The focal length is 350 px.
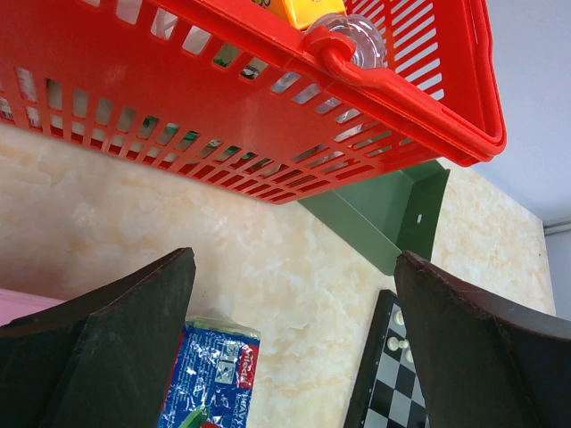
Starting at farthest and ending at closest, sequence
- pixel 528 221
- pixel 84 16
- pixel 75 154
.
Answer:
pixel 528 221
pixel 75 154
pixel 84 16

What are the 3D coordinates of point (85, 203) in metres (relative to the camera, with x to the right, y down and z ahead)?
(-0.176, -0.009, 0.297)

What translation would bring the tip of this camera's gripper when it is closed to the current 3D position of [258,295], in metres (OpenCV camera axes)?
(-0.034, 0.066, 0.216)

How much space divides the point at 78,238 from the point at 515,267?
29.58 inches

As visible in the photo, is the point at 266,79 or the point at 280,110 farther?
the point at 280,110

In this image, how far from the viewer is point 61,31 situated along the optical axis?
16.9 cm

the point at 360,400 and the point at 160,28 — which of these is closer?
the point at 160,28

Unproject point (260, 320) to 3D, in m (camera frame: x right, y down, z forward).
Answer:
(-0.030, 0.109, 0.360)

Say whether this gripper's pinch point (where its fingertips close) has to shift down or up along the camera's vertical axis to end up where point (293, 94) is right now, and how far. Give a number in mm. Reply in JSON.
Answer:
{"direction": "up", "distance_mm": 87}

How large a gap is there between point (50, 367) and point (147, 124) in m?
0.224

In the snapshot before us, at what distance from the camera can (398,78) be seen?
0.561ft

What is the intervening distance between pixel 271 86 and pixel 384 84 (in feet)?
0.204

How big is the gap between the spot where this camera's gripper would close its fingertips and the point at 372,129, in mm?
116

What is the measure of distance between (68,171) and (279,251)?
21.9 centimetres

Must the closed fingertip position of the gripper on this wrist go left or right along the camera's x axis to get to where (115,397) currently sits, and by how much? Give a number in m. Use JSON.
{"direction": "left", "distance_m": 0.044}

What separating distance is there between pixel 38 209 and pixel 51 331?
26.7 centimetres

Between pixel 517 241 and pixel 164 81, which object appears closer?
pixel 164 81

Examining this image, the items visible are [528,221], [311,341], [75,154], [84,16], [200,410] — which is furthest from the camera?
[528,221]

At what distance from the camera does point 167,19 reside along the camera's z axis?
16.2 centimetres

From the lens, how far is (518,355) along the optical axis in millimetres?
66

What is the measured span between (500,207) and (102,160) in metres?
0.741

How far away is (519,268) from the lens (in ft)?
2.292

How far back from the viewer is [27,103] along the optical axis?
23.6cm

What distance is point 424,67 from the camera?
11.85 inches

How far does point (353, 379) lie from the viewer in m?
0.403

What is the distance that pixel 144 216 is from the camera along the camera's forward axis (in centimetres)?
32.2

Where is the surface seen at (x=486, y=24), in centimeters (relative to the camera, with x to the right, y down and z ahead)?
(14.9, -14.4, 26.1)
